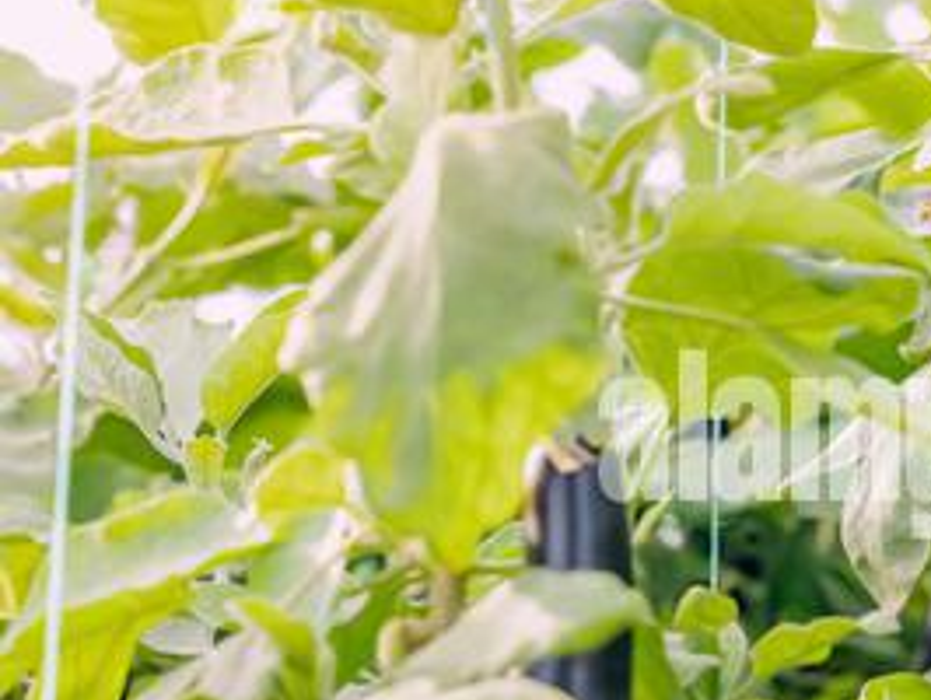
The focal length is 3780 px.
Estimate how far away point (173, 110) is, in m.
1.931
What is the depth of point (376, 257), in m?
1.599
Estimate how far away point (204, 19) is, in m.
1.960
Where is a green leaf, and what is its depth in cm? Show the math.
Location: (456, 330)
Edge pixels: (404, 533), (509, 117)
Size in pixels = √((509 - 404)² + (533 - 117)²) = 429 px
Actual size ≈ 17.7 cm
Depth = focal length × actual size / size in pixels = 3780 × 17.7 / 429 = 156.0 cm
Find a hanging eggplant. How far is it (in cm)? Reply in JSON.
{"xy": [596, 684], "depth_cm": 168.8}
